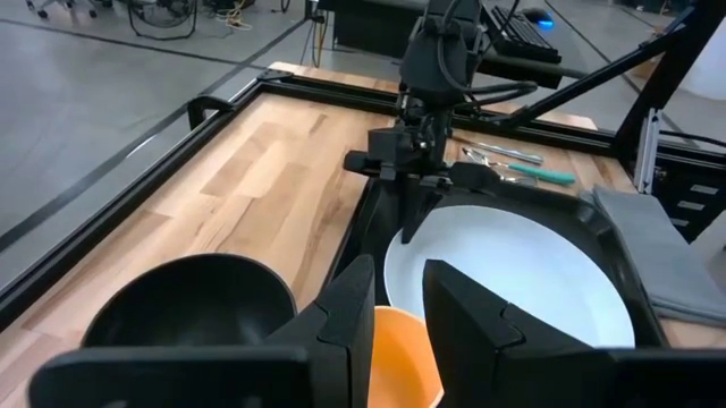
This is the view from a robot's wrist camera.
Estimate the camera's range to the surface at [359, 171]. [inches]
approximately 18.4 in
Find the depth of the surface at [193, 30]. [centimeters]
approximately 386.1 cm
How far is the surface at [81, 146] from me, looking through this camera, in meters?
approximately 2.277 m
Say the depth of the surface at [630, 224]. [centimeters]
approximately 52.8 cm
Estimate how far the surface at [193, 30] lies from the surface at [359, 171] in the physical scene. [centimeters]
approximately 426.8 cm
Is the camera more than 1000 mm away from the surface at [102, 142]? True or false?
true
